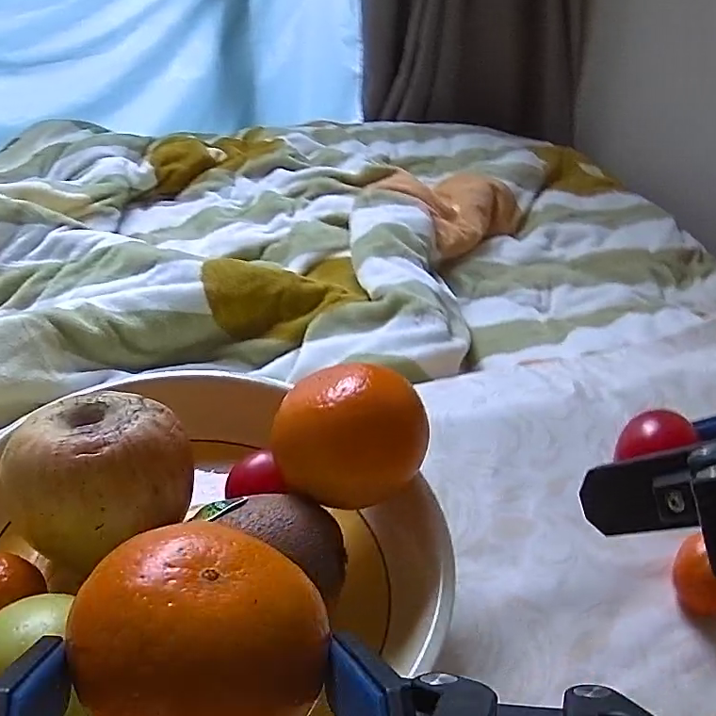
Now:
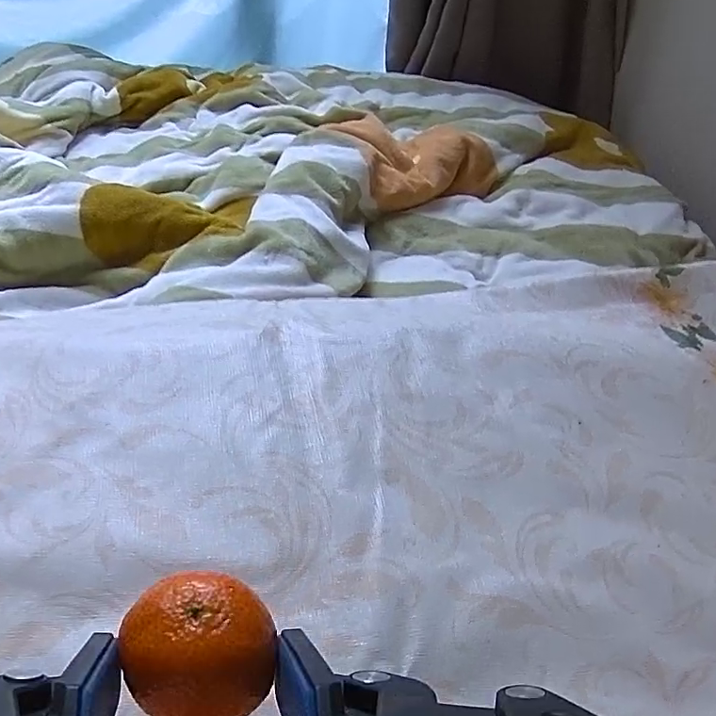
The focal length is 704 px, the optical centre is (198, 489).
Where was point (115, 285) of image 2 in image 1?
[252, 357]
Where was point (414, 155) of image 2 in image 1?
[452, 205]
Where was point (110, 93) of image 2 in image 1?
[144, 167]
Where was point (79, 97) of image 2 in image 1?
[115, 173]
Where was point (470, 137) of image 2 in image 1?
[493, 181]
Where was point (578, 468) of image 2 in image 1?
out of view
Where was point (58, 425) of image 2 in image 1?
[499, 485]
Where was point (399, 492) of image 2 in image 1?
hidden
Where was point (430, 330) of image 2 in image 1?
[663, 377]
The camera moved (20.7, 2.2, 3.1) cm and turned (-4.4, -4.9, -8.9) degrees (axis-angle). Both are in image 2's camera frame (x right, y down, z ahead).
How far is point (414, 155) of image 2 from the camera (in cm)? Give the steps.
Match in image 1: (452, 205)
Lens distortion: too large to triangulate
Estimated depth: about 74.4 cm
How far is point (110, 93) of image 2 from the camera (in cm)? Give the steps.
Match in image 1: (144, 167)
Lens distortion: too large to triangulate
Estimated depth: about 90.6 cm
